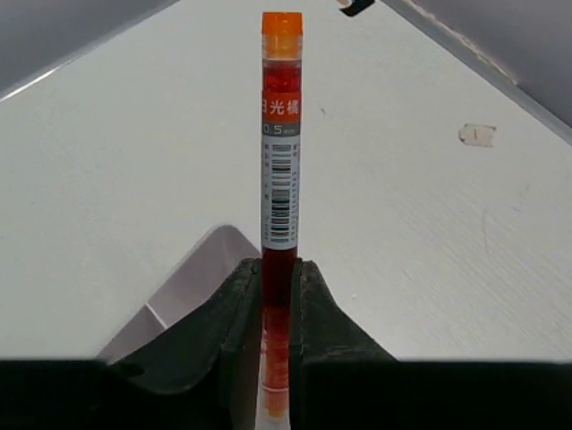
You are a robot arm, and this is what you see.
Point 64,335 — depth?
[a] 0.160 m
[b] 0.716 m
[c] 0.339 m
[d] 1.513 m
c
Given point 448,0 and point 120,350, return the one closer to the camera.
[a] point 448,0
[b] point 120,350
b
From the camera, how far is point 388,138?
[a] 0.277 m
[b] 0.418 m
b
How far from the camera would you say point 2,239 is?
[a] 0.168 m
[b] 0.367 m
b
